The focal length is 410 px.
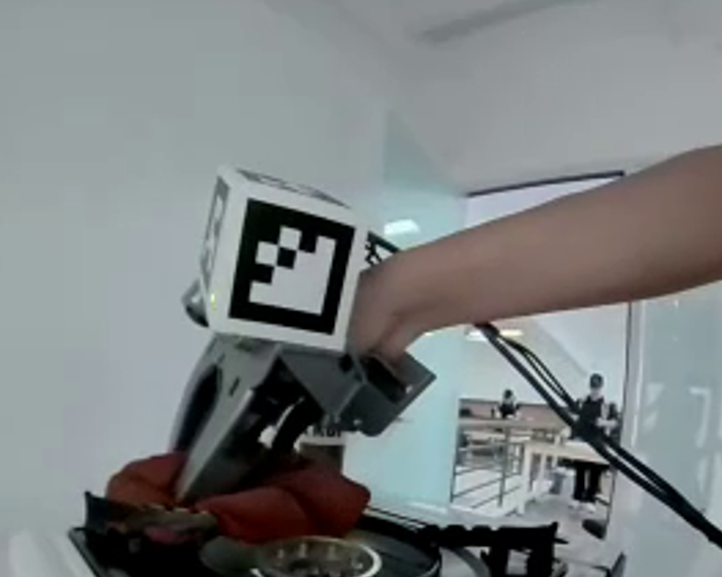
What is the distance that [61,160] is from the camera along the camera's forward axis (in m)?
0.930

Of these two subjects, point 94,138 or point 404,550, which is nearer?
point 404,550

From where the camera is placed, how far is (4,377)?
723mm

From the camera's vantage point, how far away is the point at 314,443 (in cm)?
58.8

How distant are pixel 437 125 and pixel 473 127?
207mm

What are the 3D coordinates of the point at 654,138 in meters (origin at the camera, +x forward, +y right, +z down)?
(2.034, 1.467, -0.862)

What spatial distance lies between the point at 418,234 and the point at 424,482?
1295 mm

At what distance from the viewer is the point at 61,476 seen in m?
0.759

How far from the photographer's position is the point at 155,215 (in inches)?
43.75

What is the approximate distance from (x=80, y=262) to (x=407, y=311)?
981 millimetres

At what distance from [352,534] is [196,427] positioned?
0.123m

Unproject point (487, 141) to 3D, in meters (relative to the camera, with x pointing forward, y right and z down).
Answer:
(2.511, 0.717, -0.871)

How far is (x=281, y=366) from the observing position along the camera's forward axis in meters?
0.197

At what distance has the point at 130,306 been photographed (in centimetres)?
100.6

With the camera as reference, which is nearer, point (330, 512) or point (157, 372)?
point (330, 512)

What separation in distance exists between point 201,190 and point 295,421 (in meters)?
1.163

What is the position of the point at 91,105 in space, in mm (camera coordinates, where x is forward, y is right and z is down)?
(1013, -668, -526)

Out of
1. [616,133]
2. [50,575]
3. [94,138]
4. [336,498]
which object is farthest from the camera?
[616,133]

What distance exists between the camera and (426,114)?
246.8 cm

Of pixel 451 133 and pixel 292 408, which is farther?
pixel 451 133

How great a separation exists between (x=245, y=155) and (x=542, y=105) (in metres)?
1.775

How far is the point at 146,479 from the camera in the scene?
0.682 feet

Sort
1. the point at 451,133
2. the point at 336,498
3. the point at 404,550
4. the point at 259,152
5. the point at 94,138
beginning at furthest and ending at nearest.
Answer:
the point at 451,133 → the point at 259,152 → the point at 94,138 → the point at 336,498 → the point at 404,550
